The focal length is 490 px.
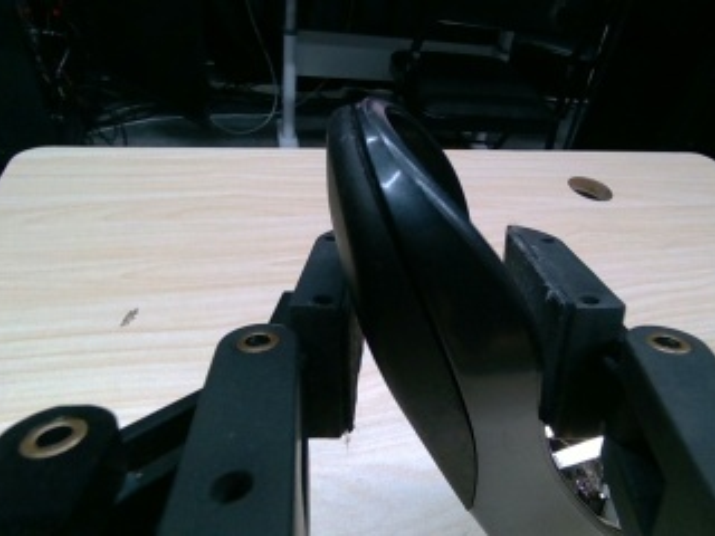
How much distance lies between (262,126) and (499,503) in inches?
73.97

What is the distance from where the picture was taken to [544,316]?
0.277 ft

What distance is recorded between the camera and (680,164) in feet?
1.919

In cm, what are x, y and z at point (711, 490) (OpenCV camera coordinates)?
(3.6, 2.3, 4.6)

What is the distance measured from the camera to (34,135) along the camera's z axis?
135.6 cm

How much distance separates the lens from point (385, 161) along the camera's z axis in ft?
0.242

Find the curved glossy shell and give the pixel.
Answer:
[410,291]

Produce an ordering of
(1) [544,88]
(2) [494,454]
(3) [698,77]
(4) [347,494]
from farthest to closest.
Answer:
(1) [544,88] > (3) [698,77] > (4) [347,494] > (2) [494,454]

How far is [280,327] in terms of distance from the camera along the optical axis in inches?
3.05

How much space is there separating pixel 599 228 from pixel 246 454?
1.534 feet

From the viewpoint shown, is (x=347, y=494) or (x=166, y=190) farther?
(x=166, y=190)

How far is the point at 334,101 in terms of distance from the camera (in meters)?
2.027

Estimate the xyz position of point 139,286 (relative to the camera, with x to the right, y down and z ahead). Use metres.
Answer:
(-0.142, 0.012, 0.331)

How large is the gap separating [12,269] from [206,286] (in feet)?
0.398

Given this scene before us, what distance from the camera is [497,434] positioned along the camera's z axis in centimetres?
8.5

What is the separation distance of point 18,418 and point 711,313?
47.5 centimetres

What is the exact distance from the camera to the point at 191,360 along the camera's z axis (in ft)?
0.956

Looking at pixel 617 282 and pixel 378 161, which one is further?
pixel 617 282
